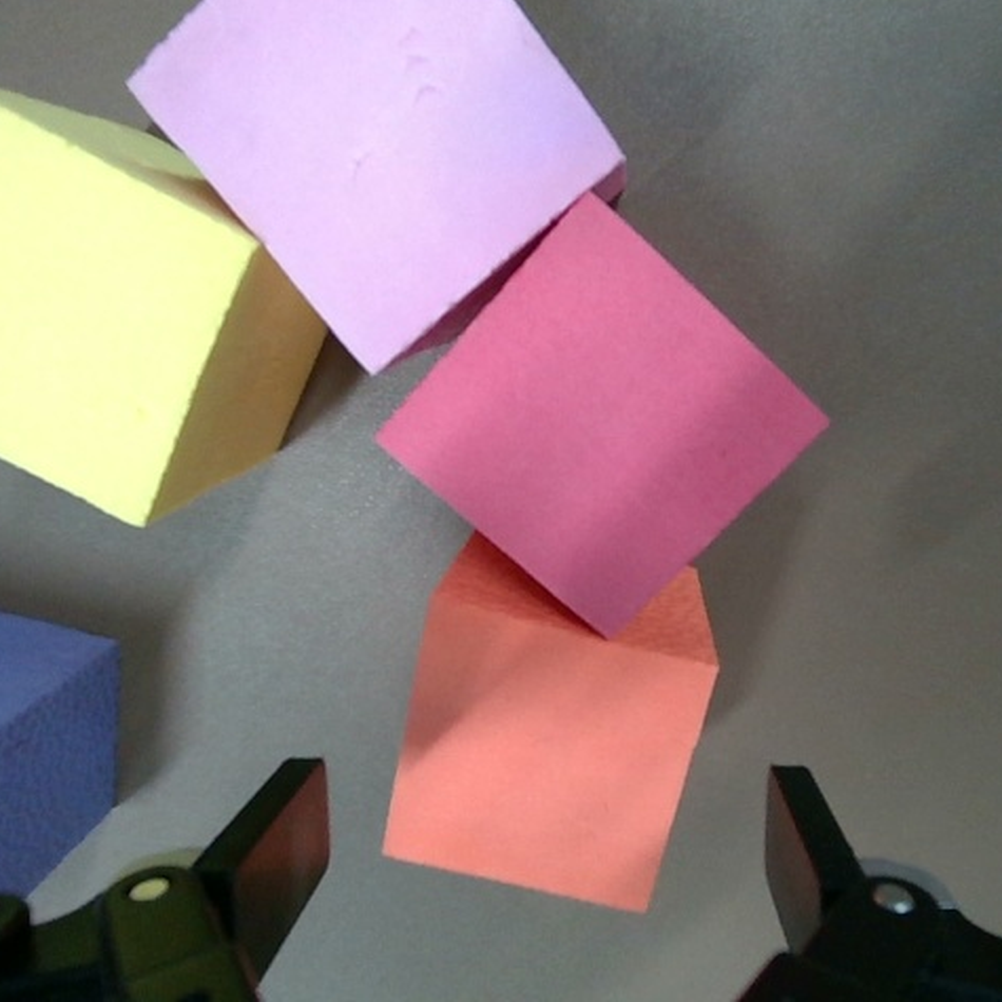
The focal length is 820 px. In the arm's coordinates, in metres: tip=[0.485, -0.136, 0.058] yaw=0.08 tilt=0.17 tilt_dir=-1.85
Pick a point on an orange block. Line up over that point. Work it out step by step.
Orange block: pixel (553, 733)
Where the gripper would land: (551, 793)
Error right in the picture: about 0.001 m
Error up in the picture: about 0.014 m
Picture right, in the arm's axes = (cos(yaw), sin(yaw)) = (cos(0.08), sin(0.08)) = (0.997, 0.080)
Picture up, in the arm's axes = (-sin(yaw), cos(yaw)) = (-0.080, 0.997)
Move = error right * picture right + error up * picture up = 0.001 * (0.997, 0.080) + 0.014 * (-0.080, 0.997) = (0.000, 0.014) m
New position = tip + move = (0.485, -0.136) + (0.000, 0.014) = (0.485, -0.122) m
Length of the move = sqrt(0.000^2 + 0.014^2) = 0.014 m
Lined up to begin with (within 0.02 m)? 0.014 < 0.02, so yes
